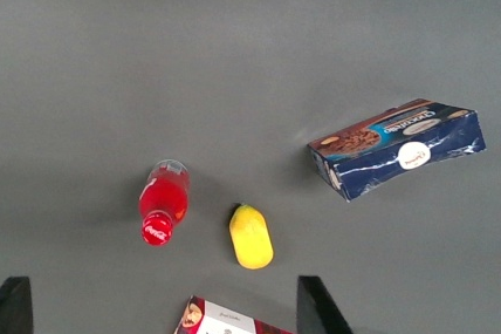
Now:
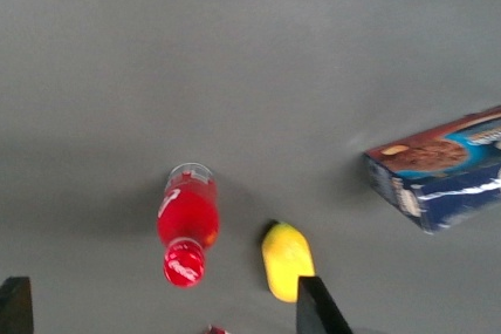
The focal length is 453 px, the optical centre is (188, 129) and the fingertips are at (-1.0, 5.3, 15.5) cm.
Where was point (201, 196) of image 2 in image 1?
[175, 183]
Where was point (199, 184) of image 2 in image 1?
[173, 175]
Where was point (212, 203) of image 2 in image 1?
[184, 189]
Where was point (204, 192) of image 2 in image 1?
[177, 181]
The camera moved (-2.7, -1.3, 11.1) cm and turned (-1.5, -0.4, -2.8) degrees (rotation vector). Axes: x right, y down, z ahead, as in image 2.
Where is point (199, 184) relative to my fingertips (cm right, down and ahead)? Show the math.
Match in image 1: (173, 175)
Lens distortion: small
Without the rotation = (173, 175) rotated by (1.5, 0.4, 2.8) degrees = (174, 162)
Shift in x = 174 − 199 = -25 px
Pixels from centre = 174 − 188 = -14 px
Depth = (focal length × move right − pixels from centre × move ahead) / shift = (453 × (-2.7) − (-14) × 11.1) / (-25) = (-1223.1 − (-155.4)) / (-25) = -1067.7 / (-25) = 42.7 cm
Right of the camera = (x − centre x) × depth / focal length = (199 − 188) × 42.7 / 453 = 1.0 cm
Down from the camera = (y − centre y) × depth / focal length = (184 − 129) × 42.7 / 453 = 5.2 cm
From the fingertips = (right, down, depth) − fingertips = (1.0, 5.2, 42.7) − (-1.0, 5.3, 15.5) = (2.0, -0.1, 27.2) cm
Between the fingers? no
